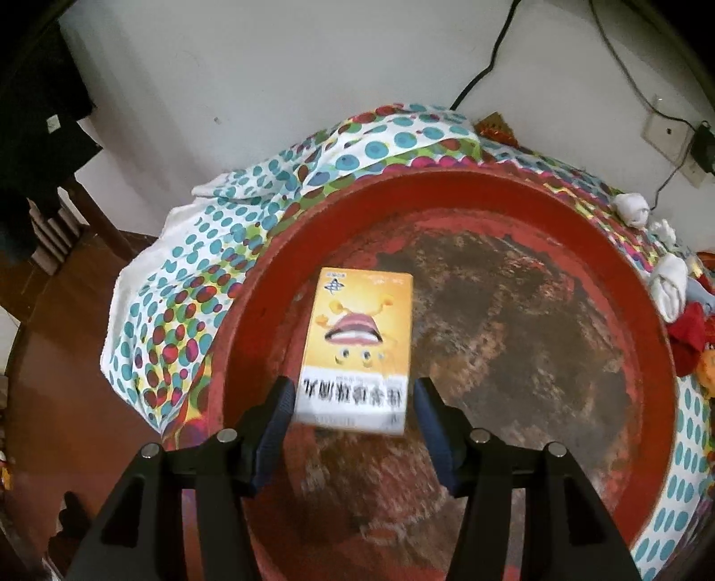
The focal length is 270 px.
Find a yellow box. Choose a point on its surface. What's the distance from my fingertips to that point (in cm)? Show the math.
Where the fingertips would meet: at (352, 379), depth ≈ 13.1 cm
Yellow box: at (356, 355), depth ≈ 12.6 cm
Forward = object depth - fingertip depth = 12.6 - 13.1 = -0.5 cm
Right of the fingertips ≈ 0.2 cm
Down from the fingertips ≈ -1.2 cm
Straight-line distance = √(forward² + right² + down²) = √((-0.5)² + 0.2² + (-1.2)²) = 1.3 cm
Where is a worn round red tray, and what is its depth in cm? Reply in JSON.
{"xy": [537, 331], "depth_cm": 15.6}
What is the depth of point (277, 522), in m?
0.100
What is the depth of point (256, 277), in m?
0.143
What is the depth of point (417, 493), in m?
0.117
